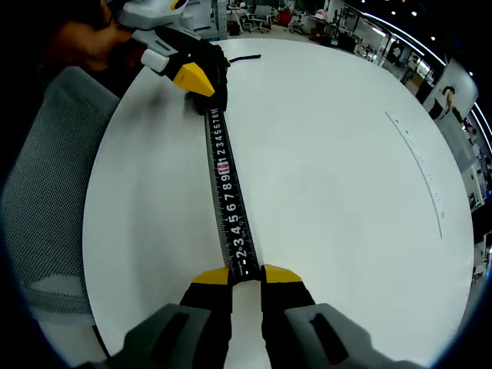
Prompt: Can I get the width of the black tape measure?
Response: 2.5 cm

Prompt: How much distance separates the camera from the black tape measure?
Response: 12.3 cm

